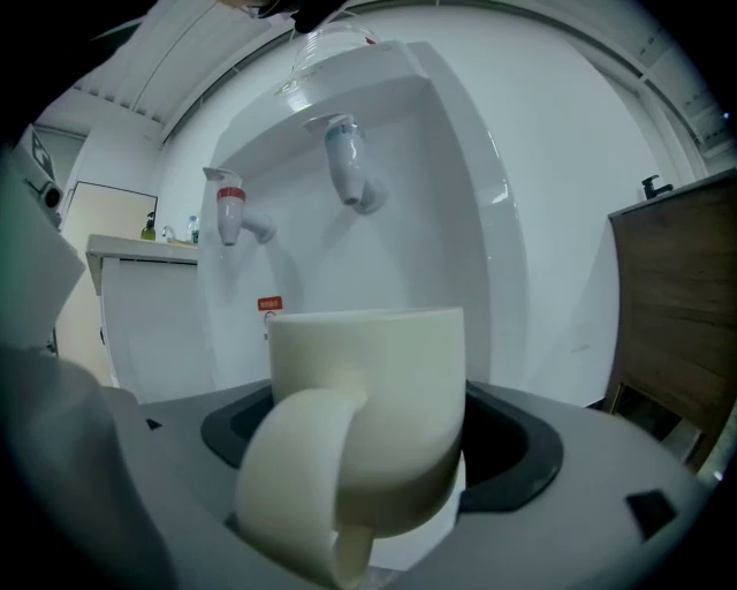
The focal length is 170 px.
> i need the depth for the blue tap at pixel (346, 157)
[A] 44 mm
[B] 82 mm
B
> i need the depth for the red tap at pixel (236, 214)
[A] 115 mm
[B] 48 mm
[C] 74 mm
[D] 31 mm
A
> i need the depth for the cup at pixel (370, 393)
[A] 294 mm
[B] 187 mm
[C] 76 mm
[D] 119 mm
C
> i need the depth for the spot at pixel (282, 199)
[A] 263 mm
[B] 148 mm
B
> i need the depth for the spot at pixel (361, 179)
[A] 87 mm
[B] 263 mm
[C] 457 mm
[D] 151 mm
A
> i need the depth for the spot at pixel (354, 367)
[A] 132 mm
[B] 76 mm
B
